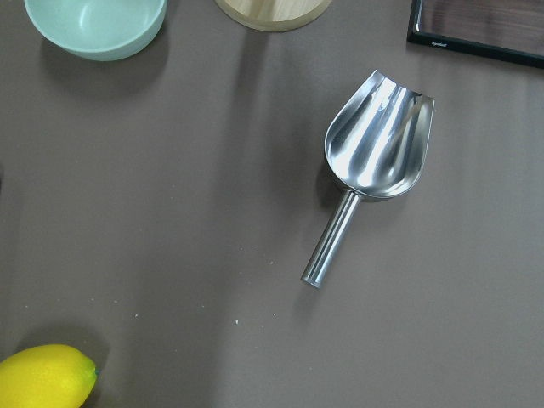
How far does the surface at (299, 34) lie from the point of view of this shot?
The depth is 16.9 inches.

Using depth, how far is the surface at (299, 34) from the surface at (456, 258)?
Roughly 11.4 inches in a straight line.

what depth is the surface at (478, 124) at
I'd estimate 16.5 inches.

